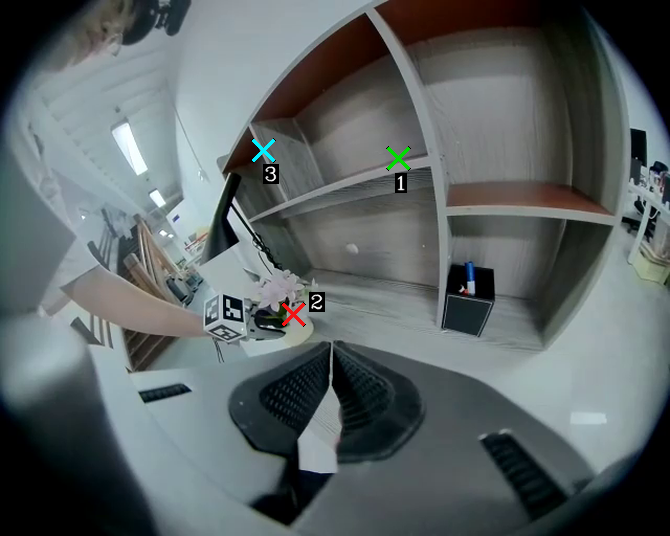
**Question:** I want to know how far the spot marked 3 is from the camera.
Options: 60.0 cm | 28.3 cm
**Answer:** 28.3 cm

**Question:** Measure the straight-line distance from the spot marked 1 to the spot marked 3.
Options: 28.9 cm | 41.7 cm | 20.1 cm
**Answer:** 28.9 cm

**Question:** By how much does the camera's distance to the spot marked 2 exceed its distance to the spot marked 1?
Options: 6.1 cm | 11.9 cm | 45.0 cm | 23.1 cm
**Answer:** 11.9 cm

